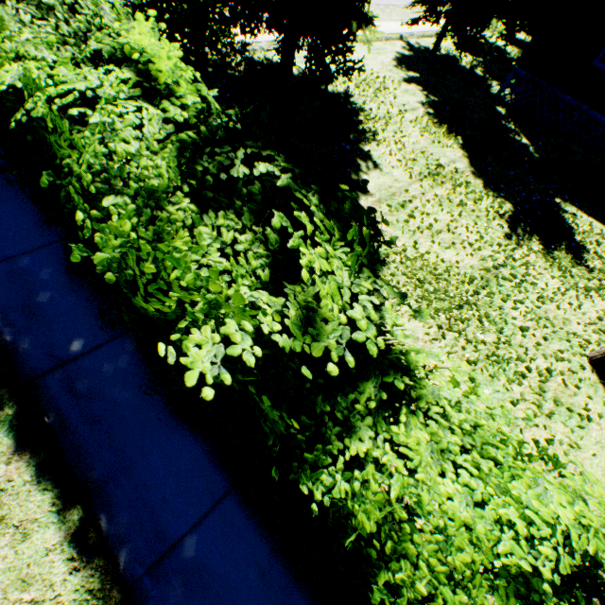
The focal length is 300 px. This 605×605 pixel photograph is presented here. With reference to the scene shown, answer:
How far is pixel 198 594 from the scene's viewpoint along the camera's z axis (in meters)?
2.66

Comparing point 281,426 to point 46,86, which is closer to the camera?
point 281,426

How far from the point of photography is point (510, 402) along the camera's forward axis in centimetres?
450

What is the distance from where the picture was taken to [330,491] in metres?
2.01

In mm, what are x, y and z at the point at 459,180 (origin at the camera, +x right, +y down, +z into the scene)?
(4045, -3146, 7773)

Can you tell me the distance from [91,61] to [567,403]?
7518 mm

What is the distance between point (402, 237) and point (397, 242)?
0.67 ft

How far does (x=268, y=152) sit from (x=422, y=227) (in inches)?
192

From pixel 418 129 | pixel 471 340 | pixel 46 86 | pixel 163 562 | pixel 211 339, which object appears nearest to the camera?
pixel 211 339

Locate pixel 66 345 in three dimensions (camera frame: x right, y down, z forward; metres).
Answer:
(-2.73, 0.50, 3.51)

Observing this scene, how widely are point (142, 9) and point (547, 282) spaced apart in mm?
9672

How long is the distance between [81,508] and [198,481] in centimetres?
101

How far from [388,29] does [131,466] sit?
1794cm

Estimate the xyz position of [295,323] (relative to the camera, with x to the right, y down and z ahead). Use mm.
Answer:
(-39, 118, 1679)

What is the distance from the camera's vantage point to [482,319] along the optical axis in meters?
5.32

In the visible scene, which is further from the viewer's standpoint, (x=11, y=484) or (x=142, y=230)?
(x=11, y=484)

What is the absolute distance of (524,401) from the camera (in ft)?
15.0

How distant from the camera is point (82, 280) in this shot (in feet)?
13.1

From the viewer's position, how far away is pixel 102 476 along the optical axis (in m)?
2.94

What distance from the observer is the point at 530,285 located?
6.10 meters

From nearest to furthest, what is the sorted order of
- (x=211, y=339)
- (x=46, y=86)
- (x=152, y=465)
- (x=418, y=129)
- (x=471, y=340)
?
(x=211, y=339) < (x=46, y=86) < (x=152, y=465) < (x=471, y=340) < (x=418, y=129)

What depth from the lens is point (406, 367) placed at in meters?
2.21

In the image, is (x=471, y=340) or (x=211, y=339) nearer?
(x=211, y=339)
